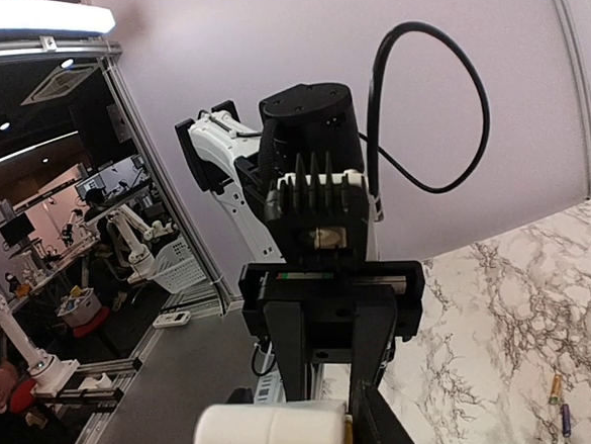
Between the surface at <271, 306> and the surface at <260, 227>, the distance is 15.1 inches.
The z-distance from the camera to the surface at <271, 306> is 6.7 inches.
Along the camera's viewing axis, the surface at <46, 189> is 135.6 inches out.
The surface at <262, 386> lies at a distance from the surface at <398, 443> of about 22.7 inches.
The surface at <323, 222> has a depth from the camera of 4.8 inches.
